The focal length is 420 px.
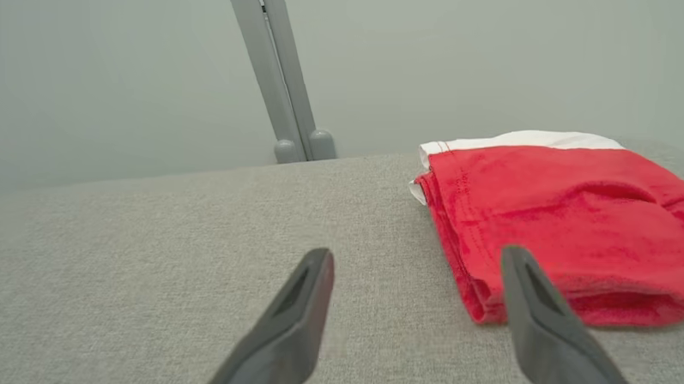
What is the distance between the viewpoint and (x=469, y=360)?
0.20 meters

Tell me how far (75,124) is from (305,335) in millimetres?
801

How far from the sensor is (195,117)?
72.7 cm

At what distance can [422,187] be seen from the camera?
0.854ft

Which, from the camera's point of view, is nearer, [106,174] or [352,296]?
[352,296]

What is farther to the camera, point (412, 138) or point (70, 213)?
point (412, 138)

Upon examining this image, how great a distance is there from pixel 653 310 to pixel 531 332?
0.16 meters

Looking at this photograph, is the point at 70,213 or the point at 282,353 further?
the point at 70,213

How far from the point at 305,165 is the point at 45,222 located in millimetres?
223

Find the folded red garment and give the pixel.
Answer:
[590, 237]

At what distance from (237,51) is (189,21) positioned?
0.238 ft

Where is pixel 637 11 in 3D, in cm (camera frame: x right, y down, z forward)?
(43.6, -27.1, 58.6)

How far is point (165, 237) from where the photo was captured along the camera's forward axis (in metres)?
0.33

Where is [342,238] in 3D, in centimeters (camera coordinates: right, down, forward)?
(0.1, 3.2, 29.1)

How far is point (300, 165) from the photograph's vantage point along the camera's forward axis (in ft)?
1.36

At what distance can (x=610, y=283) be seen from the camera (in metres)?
0.18

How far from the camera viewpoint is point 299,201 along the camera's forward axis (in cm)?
34.2

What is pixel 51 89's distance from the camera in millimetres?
719
